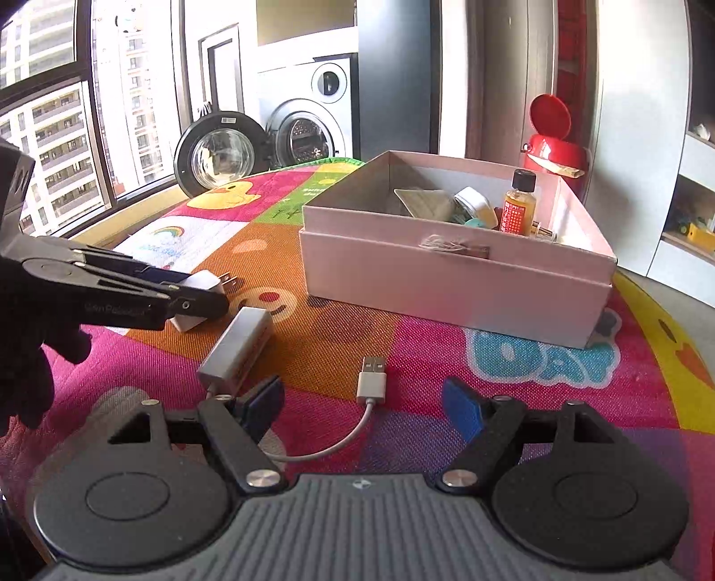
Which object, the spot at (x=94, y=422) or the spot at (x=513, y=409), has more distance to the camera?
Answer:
the spot at (x=94, y=422)
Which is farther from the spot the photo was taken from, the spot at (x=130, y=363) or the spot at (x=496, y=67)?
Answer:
the spot at (x=496, y=67)
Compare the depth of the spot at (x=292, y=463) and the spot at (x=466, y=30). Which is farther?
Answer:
the spot at (x=466, y=30)
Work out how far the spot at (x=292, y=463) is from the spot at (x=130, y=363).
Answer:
5.5 inches
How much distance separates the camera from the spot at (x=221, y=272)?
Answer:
10.8 inches
